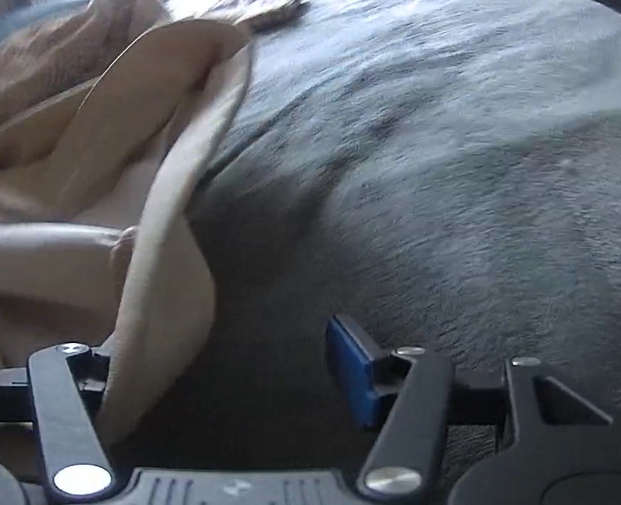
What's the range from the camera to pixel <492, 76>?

25.4 centimeters

